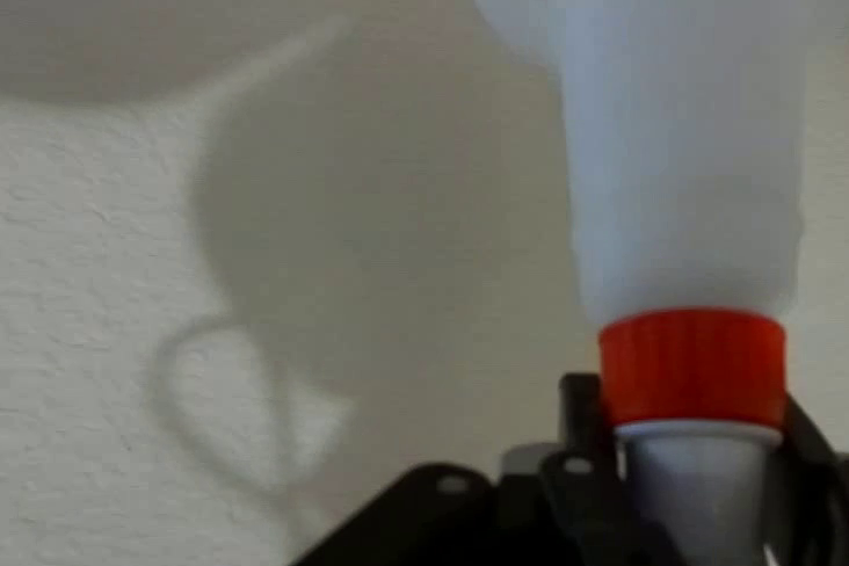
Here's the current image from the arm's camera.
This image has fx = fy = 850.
Q: How long is the cap at (691, 360)? Roughly is fine.
A: 3 cm
Q: Jaw opening for the cap at (691, 360)? Roughly is fine.
A: 2 cm
Q: What is the depth value of the cap at (691, 360)? Roughly is fine.
A: 14 cm
